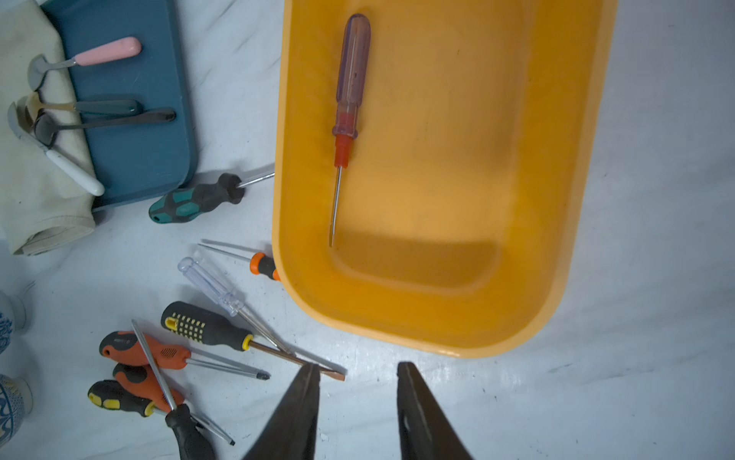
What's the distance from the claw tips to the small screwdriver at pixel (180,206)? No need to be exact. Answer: 23 centimetres
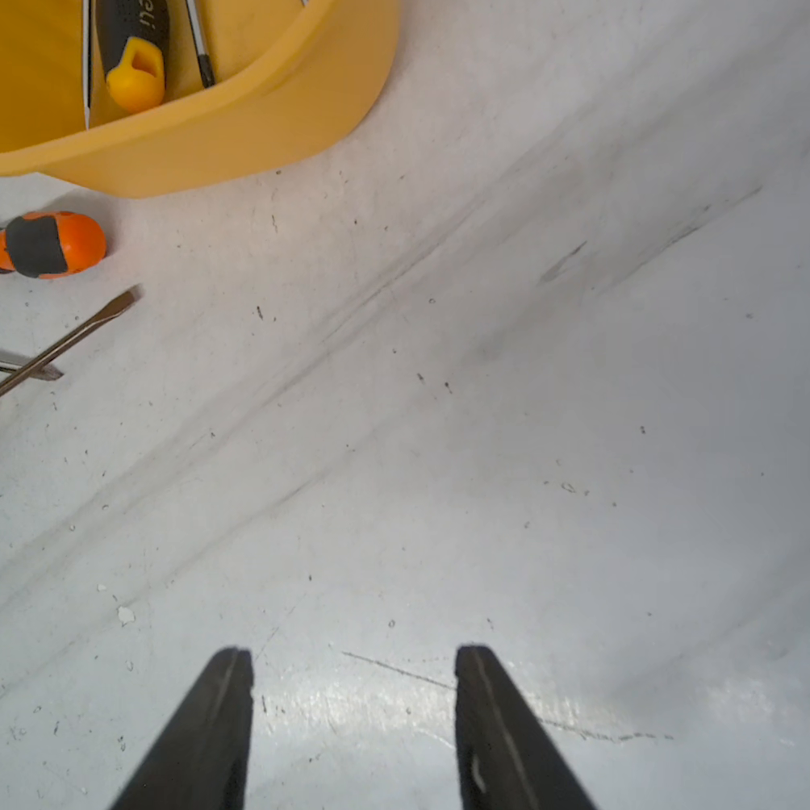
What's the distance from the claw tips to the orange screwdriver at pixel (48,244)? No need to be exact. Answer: 19 centimetres
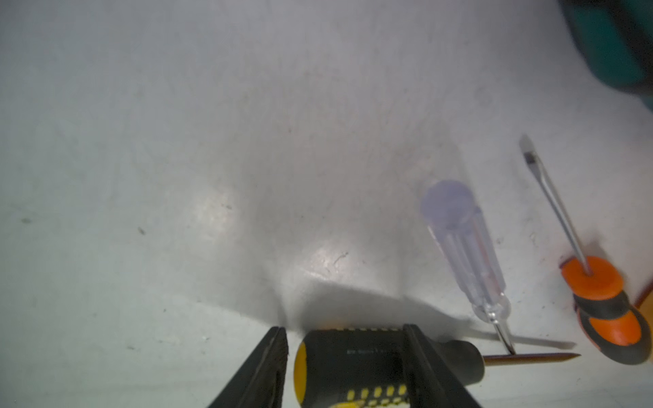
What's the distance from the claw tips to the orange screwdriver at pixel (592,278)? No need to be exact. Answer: 12 centimetres
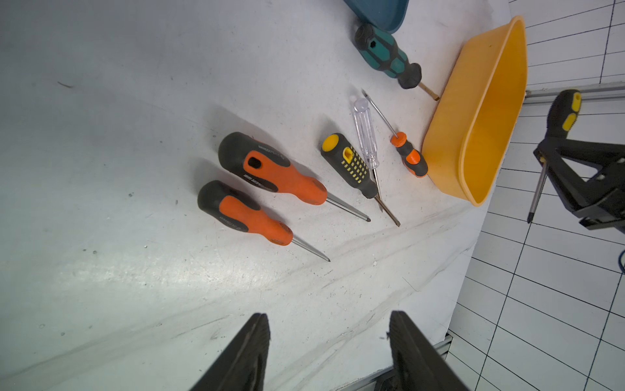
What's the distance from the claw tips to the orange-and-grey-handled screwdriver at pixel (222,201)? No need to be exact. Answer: 10 centimetres
